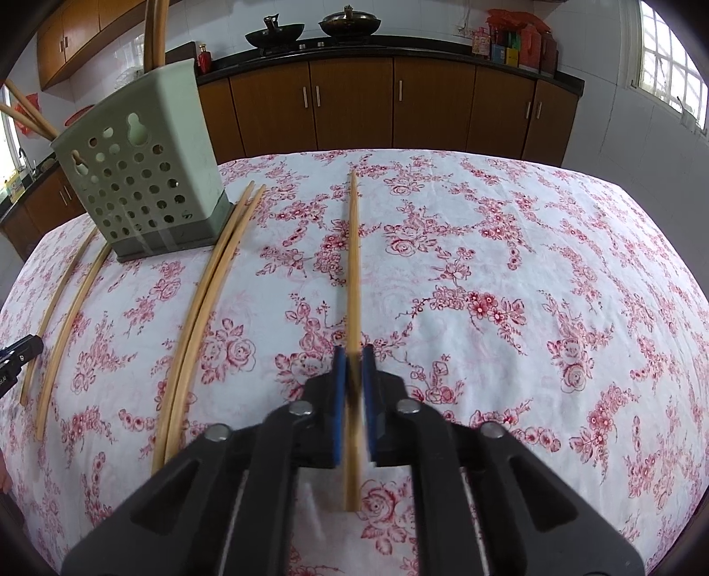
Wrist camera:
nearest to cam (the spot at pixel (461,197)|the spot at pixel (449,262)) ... The spot at pixel (449,262)
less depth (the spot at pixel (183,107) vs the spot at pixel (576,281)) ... The spot at pixel (183,107)
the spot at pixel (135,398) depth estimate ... 11.0 centimeters
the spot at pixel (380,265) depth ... 16.9 centimeters
